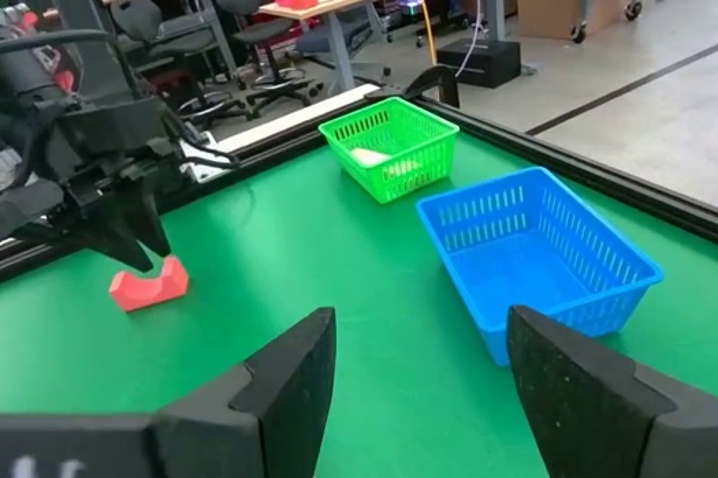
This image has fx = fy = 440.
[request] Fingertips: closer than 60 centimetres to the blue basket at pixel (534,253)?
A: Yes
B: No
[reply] A
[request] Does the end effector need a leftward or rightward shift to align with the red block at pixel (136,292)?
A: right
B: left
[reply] B
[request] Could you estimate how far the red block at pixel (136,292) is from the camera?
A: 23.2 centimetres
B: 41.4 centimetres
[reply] B
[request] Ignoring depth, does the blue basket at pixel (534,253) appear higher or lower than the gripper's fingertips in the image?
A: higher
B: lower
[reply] A
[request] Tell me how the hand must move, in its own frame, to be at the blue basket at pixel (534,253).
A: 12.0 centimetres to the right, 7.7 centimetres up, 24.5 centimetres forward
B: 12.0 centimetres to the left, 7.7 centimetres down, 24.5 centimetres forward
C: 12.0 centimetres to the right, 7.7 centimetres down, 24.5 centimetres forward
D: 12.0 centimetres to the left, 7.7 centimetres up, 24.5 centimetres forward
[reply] C
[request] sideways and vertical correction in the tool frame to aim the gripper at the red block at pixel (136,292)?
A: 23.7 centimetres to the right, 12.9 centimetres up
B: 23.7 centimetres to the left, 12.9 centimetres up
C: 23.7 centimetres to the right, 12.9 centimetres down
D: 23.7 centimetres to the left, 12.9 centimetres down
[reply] D
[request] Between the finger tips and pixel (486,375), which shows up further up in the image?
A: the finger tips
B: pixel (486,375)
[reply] A
